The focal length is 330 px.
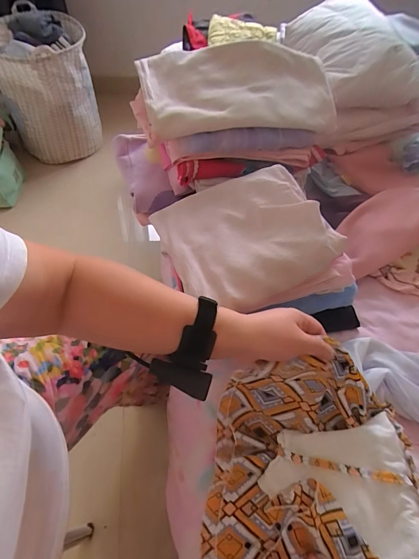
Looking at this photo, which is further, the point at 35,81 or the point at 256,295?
the point at 35,81

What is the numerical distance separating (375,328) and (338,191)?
338 millimetres

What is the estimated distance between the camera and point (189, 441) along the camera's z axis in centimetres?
50.4

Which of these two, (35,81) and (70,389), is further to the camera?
(35,81)

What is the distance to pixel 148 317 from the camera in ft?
1.105

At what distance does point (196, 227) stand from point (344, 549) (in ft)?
1.483

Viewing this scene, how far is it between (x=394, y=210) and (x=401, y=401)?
386 millimetres

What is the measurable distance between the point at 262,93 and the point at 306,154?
0.142 m

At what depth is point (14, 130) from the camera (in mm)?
1496

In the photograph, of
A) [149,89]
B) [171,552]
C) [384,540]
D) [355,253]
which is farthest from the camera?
[171,552]

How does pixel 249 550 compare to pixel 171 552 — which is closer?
pixel 249 550

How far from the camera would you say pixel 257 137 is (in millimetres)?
582

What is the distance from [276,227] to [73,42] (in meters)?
1.360

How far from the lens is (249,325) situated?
14.05 inches

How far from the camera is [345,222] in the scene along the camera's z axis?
70.3 centimetres

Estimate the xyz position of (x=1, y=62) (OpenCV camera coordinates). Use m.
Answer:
(-0.744, -0.778, 1.160)

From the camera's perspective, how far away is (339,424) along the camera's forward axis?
18.66 inches

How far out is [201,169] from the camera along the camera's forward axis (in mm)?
610

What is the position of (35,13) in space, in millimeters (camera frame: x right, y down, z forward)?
(-679, -1037, 1260)

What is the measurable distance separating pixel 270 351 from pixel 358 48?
762 millimetres

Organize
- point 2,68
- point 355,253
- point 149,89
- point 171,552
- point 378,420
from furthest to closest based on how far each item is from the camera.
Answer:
point 2,68 → point 171,552 → point 355,253 → point 149,89 → point 378,420

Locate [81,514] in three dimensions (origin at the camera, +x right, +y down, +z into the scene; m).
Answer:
(-0.323, 0.590, 0.843)

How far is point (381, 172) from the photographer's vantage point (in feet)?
2.687
